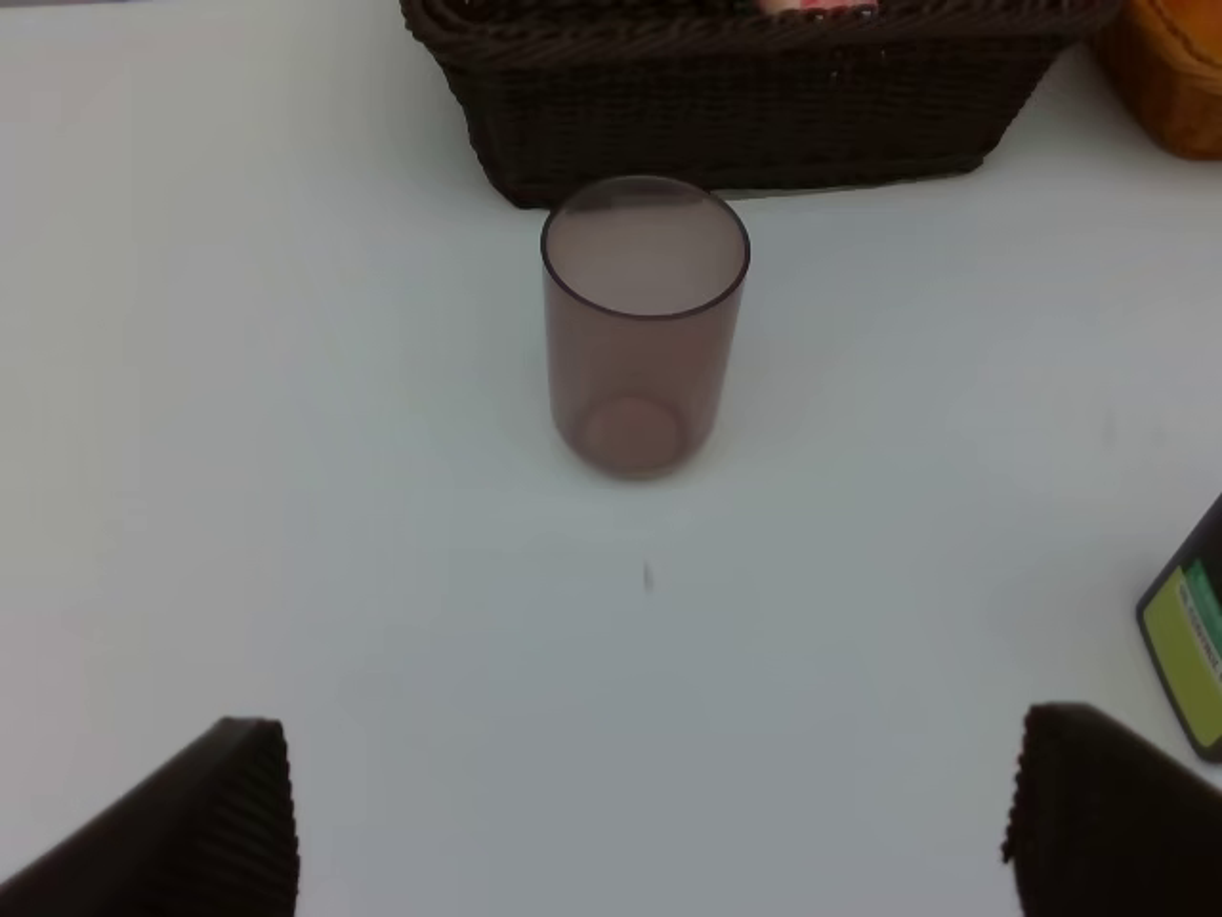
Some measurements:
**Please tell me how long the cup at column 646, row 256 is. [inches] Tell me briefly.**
4.2 inches.

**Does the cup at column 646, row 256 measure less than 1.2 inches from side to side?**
no

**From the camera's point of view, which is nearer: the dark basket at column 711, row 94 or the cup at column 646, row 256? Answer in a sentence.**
The cup is nearer the lens.

